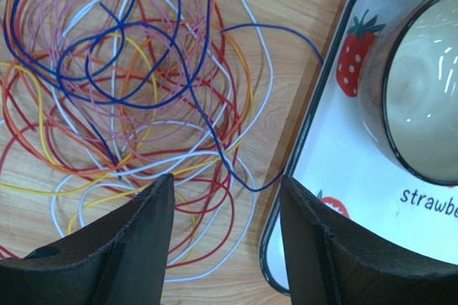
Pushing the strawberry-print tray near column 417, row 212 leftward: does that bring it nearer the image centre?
yes
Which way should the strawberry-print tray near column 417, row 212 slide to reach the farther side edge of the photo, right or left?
left
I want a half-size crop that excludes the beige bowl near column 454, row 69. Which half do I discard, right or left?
right
